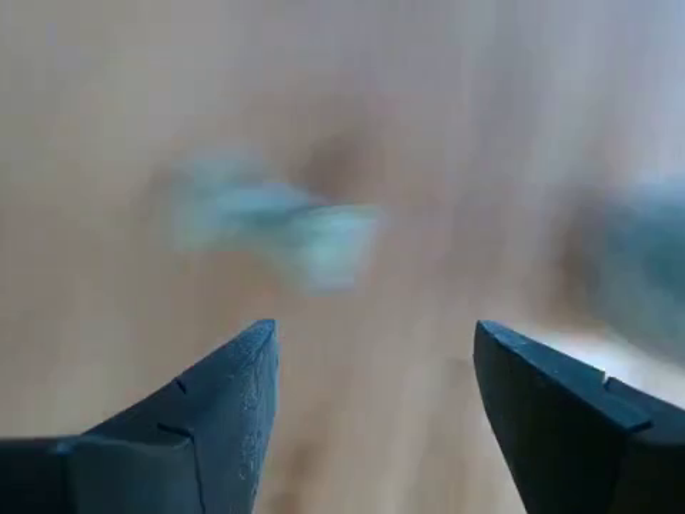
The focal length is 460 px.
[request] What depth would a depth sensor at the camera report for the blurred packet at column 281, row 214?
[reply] 0.161 m
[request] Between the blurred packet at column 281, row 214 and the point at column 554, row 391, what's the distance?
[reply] 0.110 m
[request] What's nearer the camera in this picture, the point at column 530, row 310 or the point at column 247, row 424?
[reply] the point at column 247, row 424
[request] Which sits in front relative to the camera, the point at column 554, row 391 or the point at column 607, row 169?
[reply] the point at column 554, row 391
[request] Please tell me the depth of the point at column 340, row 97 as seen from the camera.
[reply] 0.170 m
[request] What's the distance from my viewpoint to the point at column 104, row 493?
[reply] 0.040 m
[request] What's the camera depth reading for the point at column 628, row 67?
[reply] 0.240 m
